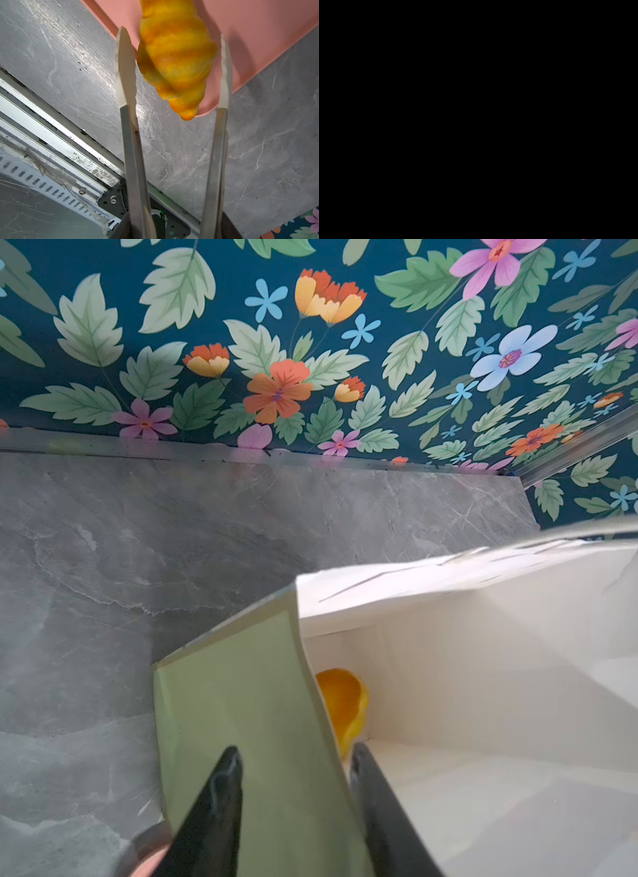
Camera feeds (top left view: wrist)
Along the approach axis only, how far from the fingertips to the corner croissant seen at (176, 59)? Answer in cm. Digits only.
9.8
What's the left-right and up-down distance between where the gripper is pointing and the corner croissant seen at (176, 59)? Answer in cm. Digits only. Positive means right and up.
(0.4, 7.2)
